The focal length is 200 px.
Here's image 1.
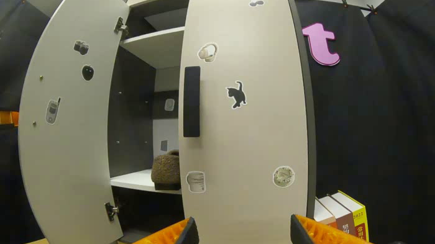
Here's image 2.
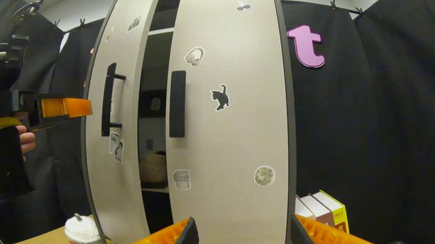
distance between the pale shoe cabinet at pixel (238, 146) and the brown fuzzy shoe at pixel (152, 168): 207 millimeters
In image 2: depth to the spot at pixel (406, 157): 570 millimeters
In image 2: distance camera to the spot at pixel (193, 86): 416 millimeters
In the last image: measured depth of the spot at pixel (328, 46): 888 millimeters
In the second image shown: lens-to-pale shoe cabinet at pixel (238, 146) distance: 391 millimeters
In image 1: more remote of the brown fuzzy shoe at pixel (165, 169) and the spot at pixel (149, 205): The spot at pixel (149, 205)
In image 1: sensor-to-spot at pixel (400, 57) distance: 622 millimeters
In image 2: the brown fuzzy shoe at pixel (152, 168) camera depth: 428 millimeters
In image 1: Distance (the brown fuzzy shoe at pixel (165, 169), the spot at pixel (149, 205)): 399 millimeters
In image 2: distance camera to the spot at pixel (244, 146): 390 millimeters
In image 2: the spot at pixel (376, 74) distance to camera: 774 millimeters
